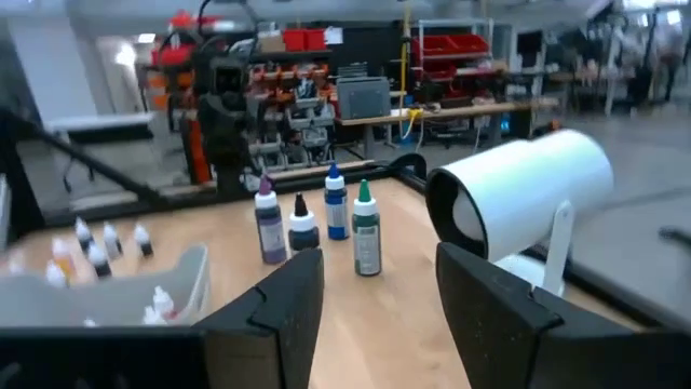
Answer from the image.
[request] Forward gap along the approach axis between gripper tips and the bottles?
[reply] 28 cm.
